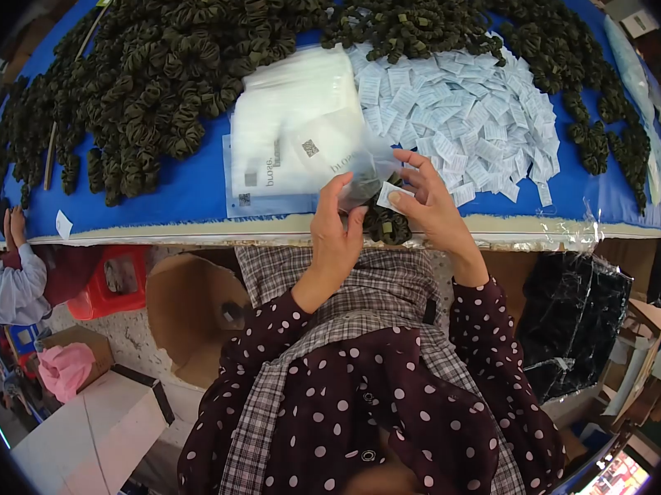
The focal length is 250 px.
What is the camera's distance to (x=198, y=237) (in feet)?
1.315

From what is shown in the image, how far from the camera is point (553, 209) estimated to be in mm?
362

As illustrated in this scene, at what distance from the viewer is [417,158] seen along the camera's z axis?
0.312m

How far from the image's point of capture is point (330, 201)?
302mm

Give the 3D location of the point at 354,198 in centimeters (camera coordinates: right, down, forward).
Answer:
(3.2, -6.6, 33.5)

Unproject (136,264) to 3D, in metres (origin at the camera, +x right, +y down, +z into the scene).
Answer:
(-0.977, 0.090, 0.997)

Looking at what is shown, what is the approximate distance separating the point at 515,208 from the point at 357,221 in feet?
1.022

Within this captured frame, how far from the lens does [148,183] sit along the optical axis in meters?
0.349

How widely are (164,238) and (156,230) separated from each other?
25 mm

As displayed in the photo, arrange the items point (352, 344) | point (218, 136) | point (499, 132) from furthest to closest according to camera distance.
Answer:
point (218, 136)
point (499, 132)
point (352, 344)

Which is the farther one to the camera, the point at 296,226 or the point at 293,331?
the point at 296,226

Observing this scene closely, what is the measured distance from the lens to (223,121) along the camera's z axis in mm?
375

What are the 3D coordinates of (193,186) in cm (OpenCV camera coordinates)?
(-24.0, -10.4, 38.8)

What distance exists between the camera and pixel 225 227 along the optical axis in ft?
1.305

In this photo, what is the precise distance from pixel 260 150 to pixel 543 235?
55.7 cm

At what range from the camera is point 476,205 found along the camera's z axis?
37.9cm

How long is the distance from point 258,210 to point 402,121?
27.4cm

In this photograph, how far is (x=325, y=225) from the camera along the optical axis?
309 mm

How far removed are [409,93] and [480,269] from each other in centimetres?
28.9

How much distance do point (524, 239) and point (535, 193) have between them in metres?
0.099

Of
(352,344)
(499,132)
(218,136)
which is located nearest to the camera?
(352,344)

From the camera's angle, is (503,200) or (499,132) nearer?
(499,132)
